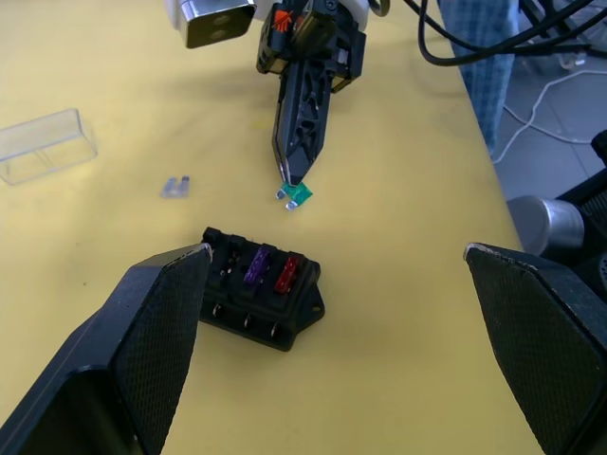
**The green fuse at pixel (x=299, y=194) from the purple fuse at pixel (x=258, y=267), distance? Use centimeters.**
Best guess: 6.8 cm.

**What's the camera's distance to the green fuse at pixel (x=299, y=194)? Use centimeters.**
Roughly 24.0 cm from the viewpoint.

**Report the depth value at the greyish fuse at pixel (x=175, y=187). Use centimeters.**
Maybe 26.1 cm.

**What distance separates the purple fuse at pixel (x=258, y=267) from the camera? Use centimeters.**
Estimated at 18.9 cm.

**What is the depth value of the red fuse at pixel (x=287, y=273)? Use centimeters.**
18.7 cm from the camera.

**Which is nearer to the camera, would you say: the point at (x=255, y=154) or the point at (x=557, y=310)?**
The point at (x=557, y=310) sits closer.

